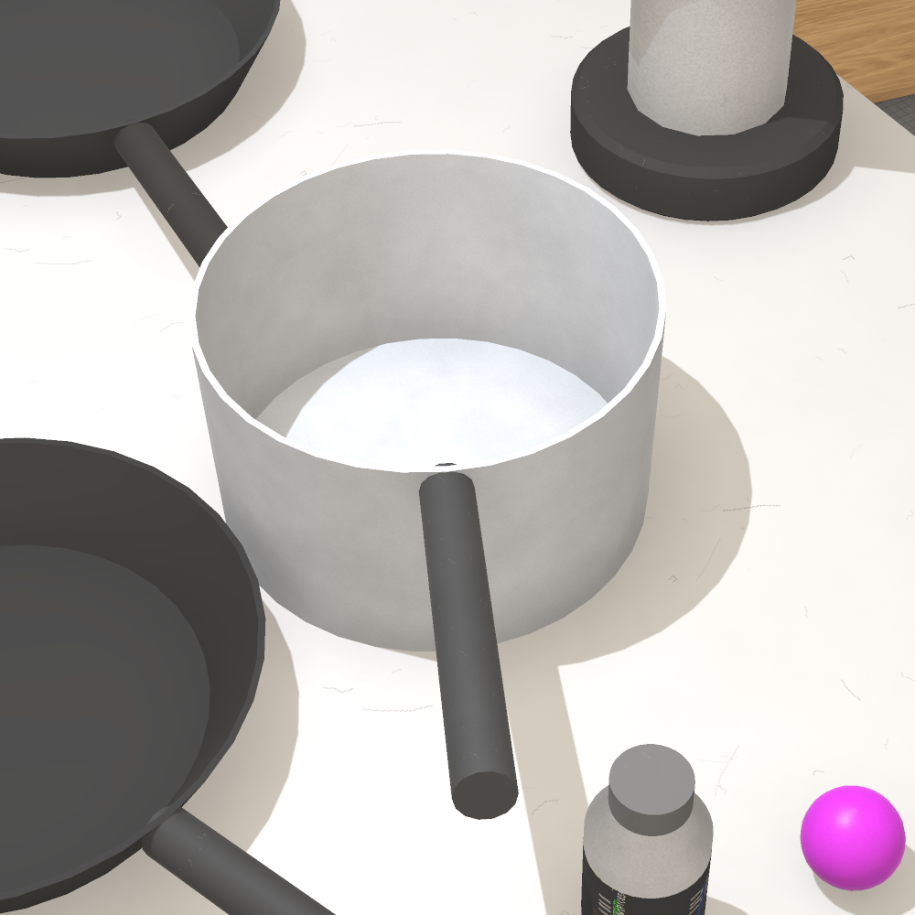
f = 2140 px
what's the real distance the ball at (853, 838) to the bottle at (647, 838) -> ~3.9 inches.
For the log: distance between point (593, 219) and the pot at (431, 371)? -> ~4.9 inches.
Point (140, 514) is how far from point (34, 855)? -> ~6.4 inches.
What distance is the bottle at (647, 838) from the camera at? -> ~29.4 inches.
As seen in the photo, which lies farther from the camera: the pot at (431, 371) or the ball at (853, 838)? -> The pot.
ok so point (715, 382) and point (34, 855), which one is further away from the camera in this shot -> Point (715, 382).
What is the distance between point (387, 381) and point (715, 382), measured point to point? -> ~6.2 inches.
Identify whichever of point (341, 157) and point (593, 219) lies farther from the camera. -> Point (341, 157).
